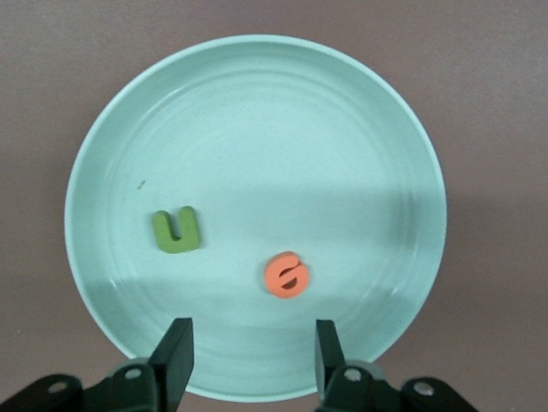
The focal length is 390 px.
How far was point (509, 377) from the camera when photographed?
0.264 meters

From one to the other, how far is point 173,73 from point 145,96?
18mm

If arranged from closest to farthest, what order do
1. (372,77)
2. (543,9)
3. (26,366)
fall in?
(372,77) < (543,9) < (26,366)

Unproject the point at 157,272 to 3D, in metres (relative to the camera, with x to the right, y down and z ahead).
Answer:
(-0.067, 0.038, 0.226)

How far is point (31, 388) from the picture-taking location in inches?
4.32

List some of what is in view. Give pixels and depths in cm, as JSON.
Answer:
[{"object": "brown table", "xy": [522, 55], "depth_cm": 21.7}, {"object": "green plate", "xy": [258, 96], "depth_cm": 20.5}]

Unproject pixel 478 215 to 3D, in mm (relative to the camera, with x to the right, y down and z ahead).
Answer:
(126, 6, 237)

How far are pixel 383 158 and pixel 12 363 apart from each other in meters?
0.251

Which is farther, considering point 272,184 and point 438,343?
point 438,343

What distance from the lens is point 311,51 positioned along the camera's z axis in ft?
0.611

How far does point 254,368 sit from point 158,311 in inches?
2.63

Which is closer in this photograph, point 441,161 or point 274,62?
point 274,62

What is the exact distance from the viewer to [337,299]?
23.7 cm

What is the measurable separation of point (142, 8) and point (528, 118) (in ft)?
0.741

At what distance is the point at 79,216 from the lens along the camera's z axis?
200 mm

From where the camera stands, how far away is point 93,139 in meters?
0.186

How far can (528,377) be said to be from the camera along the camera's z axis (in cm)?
26.6

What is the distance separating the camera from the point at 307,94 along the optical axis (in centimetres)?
20.5
